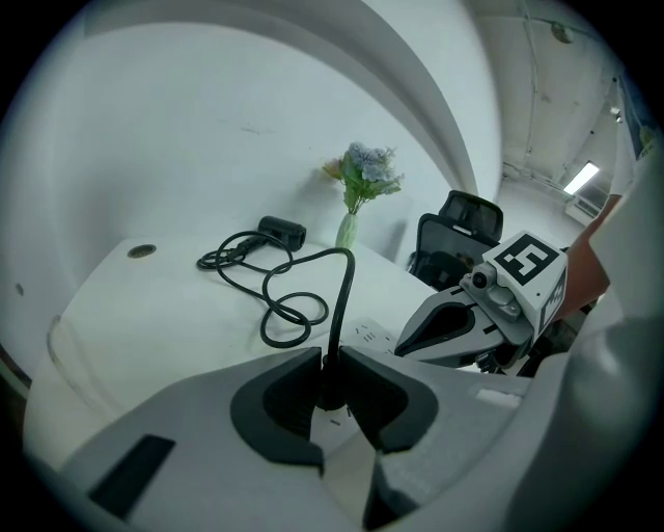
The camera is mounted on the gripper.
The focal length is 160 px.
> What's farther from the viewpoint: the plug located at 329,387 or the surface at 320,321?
The surface at 320,321
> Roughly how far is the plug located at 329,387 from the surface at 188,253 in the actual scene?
Around 14.7 in
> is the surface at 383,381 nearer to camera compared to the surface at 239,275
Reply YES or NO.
YES
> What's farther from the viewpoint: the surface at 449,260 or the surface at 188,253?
The surface at 449,260
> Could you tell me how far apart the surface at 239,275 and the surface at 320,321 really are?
Around 6.7 in
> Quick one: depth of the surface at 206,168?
Around 11.4 in
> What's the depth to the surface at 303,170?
Around 17.1 in
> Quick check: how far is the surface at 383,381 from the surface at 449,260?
Around 37.3 in
